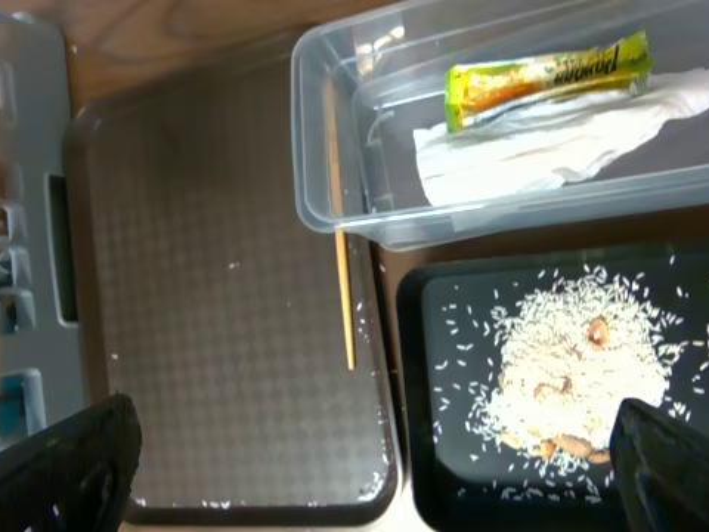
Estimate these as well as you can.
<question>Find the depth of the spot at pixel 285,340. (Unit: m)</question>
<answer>About 0.406 m</answer>
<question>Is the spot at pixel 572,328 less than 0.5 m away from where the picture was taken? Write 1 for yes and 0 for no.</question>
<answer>1</answer>
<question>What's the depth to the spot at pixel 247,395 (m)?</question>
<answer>About 0.417 m</answer>
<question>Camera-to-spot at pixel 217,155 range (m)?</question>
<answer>About 0.435 m</answer>
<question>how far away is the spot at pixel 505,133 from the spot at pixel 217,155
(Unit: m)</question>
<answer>About 0.252 m</answer>
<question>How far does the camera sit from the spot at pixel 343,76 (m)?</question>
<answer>About 0.331 m</answer>
